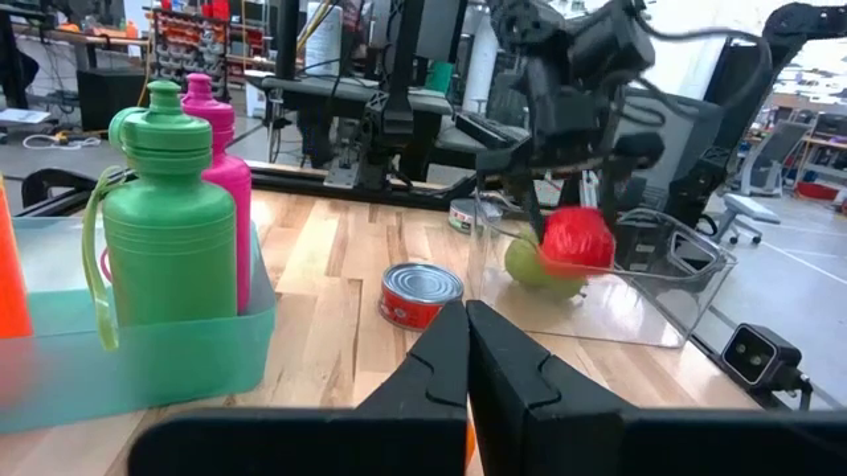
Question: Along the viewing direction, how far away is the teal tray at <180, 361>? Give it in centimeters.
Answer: It's about 26.9 centimetres away.

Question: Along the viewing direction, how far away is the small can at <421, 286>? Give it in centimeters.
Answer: It's about 42.5 centimetres away.

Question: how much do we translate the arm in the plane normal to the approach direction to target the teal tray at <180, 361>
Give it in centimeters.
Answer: 16.7 centimetres left and 10.8 centimetres down.

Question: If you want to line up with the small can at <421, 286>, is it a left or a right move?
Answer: Pretty sure it's left.

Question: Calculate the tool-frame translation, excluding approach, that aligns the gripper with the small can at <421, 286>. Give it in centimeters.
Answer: Shift 1.7 centimetres left and 13.1 centimetres down.

